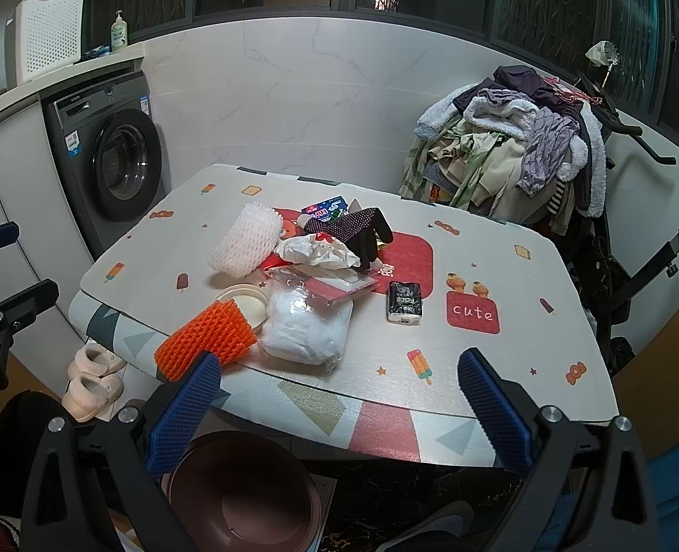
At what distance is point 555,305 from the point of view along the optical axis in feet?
1.509

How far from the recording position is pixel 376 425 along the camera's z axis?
0.311m

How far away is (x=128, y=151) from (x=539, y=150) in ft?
5.266

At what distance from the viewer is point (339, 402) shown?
329 millimetres

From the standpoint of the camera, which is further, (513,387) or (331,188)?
(331,188)

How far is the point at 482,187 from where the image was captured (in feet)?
2.630

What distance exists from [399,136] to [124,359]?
1305mm

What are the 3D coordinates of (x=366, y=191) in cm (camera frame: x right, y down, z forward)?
(6.7, -20.8, 70.7)

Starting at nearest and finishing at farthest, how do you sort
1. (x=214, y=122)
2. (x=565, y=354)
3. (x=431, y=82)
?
(x=565, y=354) < (x=431, y=82) < (x=214, y=122)

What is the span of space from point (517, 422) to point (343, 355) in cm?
32.0

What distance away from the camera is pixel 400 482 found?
0.645 metres

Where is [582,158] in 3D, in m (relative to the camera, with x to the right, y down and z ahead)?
(0.740, -0.352, 0.617)

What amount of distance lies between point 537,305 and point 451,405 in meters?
0.284

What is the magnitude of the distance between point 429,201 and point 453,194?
0.531 ft

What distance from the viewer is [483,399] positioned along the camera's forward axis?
0.087 m

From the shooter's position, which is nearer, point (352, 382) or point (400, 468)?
point (352, 382)

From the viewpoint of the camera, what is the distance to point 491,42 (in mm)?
949

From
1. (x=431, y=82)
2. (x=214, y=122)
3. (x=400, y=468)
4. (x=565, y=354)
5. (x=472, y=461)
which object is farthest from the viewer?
(x=214, y=122)

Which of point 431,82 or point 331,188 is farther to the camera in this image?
point 431,82

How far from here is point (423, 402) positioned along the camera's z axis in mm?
329

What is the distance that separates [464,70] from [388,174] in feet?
2.071

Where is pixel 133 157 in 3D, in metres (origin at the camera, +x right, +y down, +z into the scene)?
(-0.943, -0.535, 1.033)

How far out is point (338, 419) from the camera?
31.5 centimetres
